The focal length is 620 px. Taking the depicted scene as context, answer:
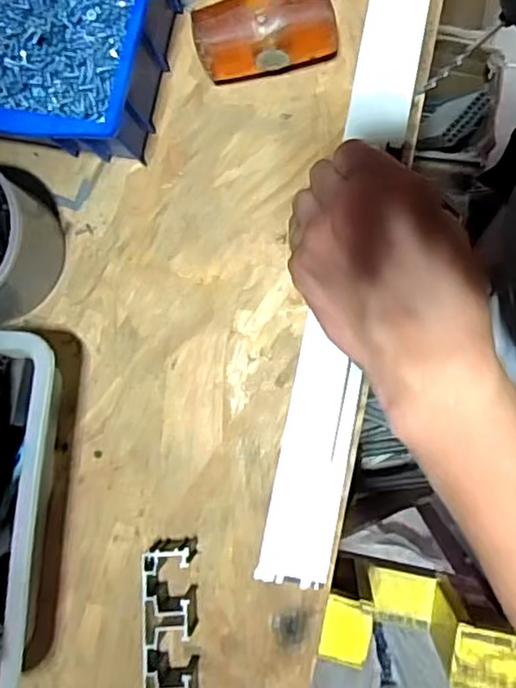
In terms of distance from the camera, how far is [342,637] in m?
0.482

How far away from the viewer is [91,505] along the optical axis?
498mm

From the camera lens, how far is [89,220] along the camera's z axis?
0.505 meters

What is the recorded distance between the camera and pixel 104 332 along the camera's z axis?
501 millimetres

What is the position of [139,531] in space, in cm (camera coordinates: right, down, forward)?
(-8.4, 13.2, 49.2)

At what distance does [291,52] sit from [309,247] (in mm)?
236

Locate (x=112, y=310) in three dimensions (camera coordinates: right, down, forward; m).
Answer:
(-0.112, -0.030, 0.501)

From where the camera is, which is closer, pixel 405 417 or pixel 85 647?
pixel 405 417

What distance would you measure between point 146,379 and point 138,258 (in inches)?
3.74

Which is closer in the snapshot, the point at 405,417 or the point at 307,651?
the point at 405,417

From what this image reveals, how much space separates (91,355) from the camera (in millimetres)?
502

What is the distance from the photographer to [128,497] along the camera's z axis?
0.495 metres

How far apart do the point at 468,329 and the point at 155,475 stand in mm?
300

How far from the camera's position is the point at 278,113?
0.490 m

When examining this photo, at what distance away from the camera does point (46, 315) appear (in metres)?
0.508

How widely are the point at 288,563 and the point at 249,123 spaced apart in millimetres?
330

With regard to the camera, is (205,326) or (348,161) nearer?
(348,161)

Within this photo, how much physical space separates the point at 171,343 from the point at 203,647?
0.216 metres

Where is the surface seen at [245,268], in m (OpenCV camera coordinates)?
(-0.009, -0.063, 0.490)

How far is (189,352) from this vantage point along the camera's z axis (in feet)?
1.617

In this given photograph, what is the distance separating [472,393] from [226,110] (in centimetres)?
33.5
